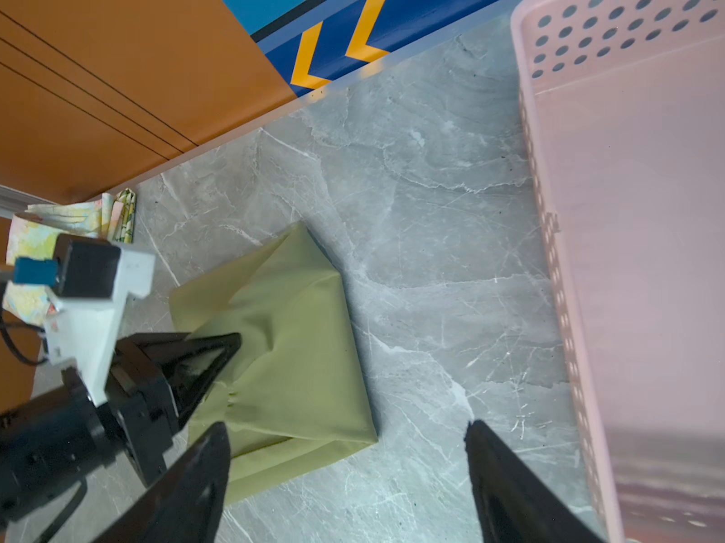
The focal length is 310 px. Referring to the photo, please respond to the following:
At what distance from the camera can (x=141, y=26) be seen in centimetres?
31.5

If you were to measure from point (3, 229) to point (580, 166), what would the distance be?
0.93m

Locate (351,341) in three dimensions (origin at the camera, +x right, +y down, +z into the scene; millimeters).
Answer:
(-11, 62, 291)

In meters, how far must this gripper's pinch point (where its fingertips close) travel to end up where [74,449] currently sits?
0.19

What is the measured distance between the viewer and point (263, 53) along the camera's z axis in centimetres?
36.1

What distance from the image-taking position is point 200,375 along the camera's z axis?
25.0cm

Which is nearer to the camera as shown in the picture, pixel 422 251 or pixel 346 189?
pixel 422 251

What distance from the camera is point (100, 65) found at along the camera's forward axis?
0.35m

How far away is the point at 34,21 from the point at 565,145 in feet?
1.76

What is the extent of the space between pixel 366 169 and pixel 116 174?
20.50 inches

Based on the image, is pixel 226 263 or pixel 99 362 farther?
pixel 226 263

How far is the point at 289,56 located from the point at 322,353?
13.27 inches

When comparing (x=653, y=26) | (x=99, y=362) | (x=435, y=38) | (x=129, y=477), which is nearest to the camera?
(x=99, y=362)

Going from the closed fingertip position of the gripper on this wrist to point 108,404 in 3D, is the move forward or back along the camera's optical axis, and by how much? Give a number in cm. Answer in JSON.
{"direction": "forward", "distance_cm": 9.1}

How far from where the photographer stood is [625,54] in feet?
0.80

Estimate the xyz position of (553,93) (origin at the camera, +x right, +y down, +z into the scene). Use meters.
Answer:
(0.165, -0.145, 0.269)

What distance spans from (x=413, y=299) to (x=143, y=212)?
0.47 m

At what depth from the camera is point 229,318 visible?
10.73 inches

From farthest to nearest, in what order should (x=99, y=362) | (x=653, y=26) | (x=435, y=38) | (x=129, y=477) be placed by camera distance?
(x=129, y=477), (x=435, y=38), (x=653, y=26), (x=99, y=362)

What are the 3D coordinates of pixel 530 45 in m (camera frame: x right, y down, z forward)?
(0.126, -0.159, 0.231)

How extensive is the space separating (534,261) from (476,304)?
55 mm

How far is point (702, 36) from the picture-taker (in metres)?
0.23

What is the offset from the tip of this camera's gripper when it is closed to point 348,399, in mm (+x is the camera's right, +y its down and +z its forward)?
(-8, 57, 176)

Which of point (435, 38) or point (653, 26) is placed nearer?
point (653, 26)

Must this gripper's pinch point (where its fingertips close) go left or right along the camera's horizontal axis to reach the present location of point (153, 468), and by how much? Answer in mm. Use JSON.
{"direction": "left", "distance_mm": 126}

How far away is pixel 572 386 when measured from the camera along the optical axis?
0.23 meters

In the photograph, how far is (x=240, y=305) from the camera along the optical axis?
0.28m
